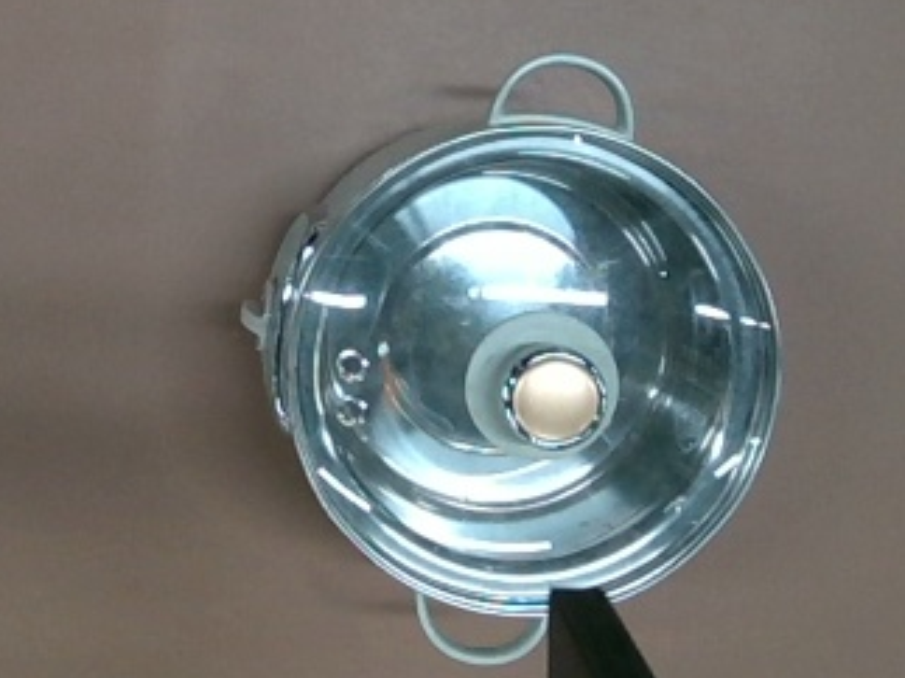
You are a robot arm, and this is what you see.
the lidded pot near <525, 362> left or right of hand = Right.
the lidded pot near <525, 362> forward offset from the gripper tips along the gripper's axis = 32 cm.
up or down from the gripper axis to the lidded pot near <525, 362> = Down.
